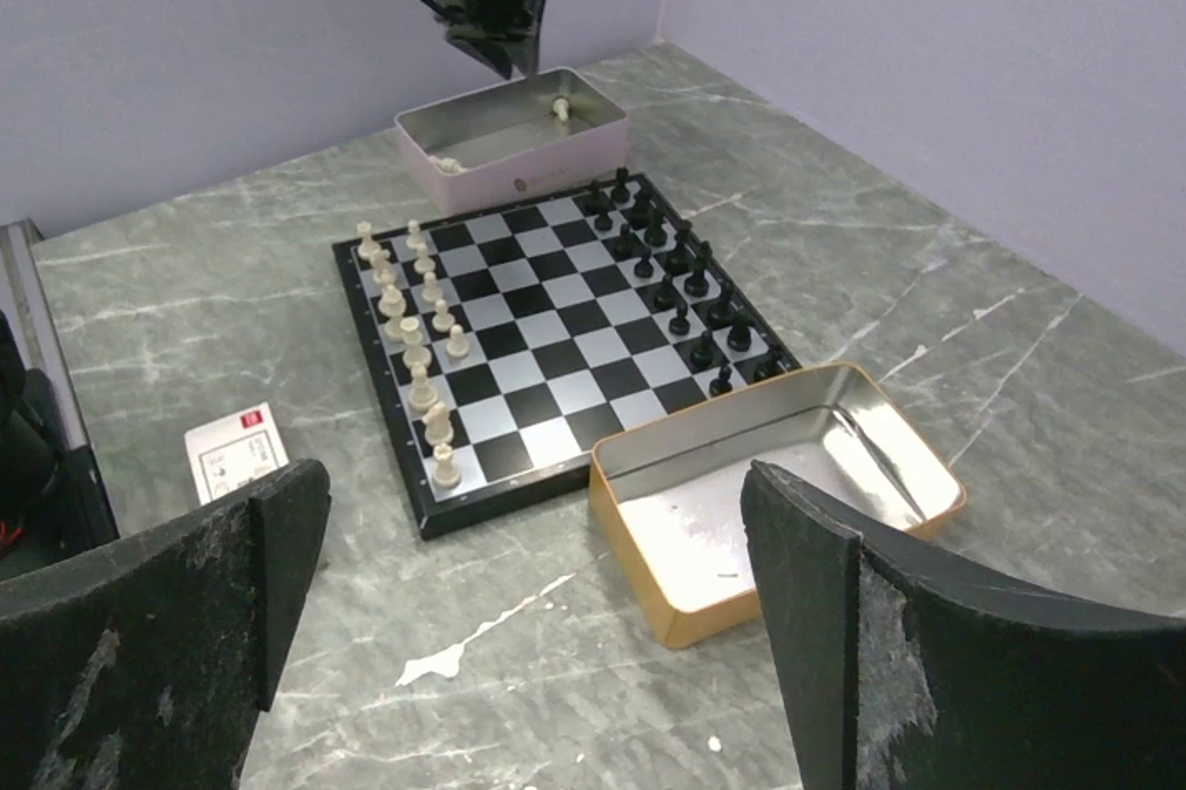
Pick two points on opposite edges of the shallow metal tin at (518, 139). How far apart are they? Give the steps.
Physical span ≈ 20.7 cm
Opposite edges: (411, 170), (623, 110)
Span in pixels = √((623 - 411)² + (170 - 110)²) = 220 px
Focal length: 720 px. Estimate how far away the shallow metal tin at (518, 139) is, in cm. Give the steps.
Distance = focal length × physical span / span in pixels = 720 × 20.7 / 220 = 67.7 cm
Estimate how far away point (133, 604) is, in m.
0.083
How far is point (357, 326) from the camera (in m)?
0.529
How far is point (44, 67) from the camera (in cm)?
56.0
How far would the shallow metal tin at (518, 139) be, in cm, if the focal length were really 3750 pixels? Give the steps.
Distance = focal length × physical span / span in pixels = 3750 × 20.7 / 220 = 352.8 cm
